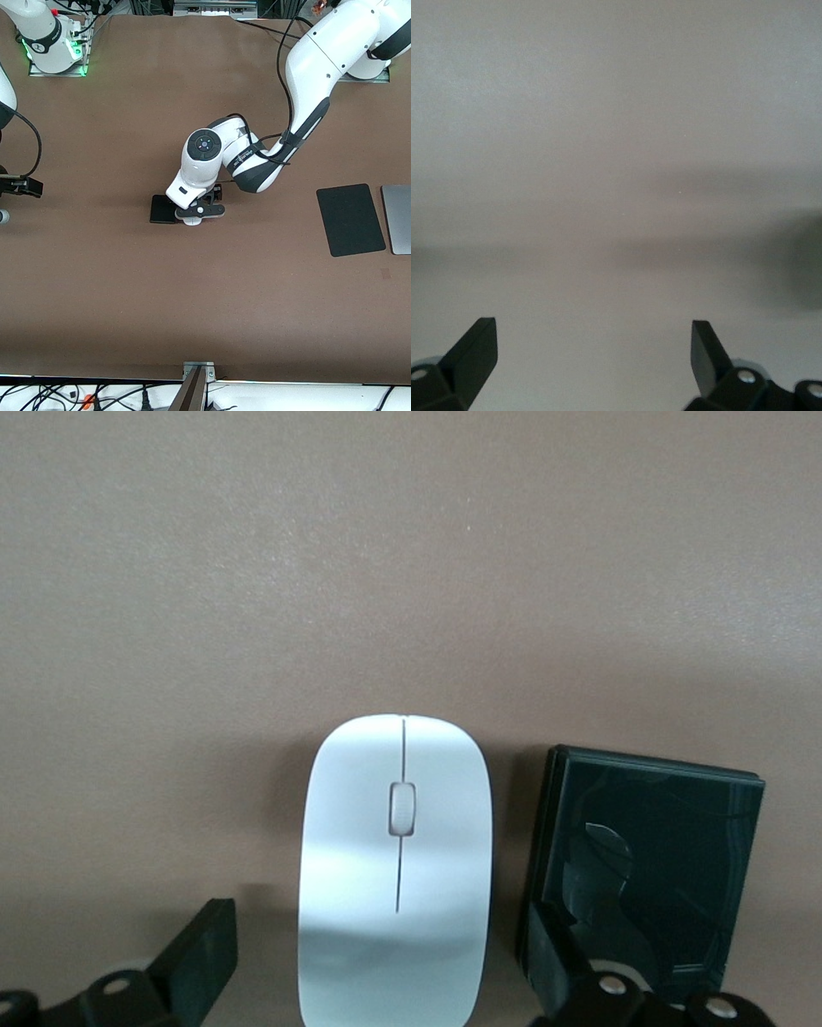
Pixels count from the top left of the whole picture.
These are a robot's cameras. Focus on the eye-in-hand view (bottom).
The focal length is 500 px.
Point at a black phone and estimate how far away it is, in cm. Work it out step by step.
Pixel: (649, 860)
Edge pixels: (529, 871), (739, 906)
Size in pixels = sqrt((739 - 529)**2 + (906 - 871)**2) = 213 px
True size ~ 7.2 cm
Depth = focal length * true size / size in pixels = 500 * 7.2 / 213 = 16.9 cm
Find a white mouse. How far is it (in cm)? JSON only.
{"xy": [396, 868], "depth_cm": 15.0}
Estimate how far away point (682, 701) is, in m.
0.177
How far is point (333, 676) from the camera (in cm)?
16.2
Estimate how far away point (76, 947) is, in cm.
16.2
